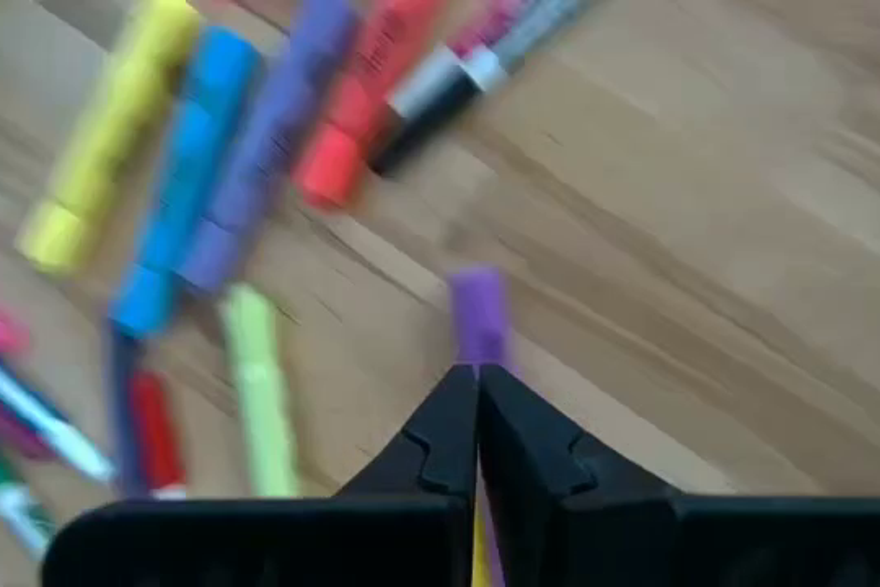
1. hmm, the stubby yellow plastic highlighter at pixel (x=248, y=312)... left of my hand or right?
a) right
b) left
b) left
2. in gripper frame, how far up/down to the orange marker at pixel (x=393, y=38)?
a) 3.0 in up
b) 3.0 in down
a) 3.0 in up
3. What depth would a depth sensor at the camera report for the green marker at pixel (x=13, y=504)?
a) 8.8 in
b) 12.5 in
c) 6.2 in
a) 8.8 in
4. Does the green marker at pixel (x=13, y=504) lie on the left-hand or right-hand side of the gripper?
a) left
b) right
a) left
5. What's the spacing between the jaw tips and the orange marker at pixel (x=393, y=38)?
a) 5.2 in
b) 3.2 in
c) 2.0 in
a) 5.2 in
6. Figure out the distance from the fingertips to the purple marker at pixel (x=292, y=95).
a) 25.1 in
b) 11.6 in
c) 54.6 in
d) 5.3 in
d) 5.3 in
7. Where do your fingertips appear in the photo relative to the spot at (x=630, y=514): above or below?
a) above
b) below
a) above
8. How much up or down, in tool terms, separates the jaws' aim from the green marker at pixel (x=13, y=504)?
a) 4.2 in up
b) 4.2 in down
b) 4.2 in down
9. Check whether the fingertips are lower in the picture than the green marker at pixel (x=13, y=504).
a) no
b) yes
a) no
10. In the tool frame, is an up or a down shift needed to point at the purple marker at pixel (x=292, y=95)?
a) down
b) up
b) up
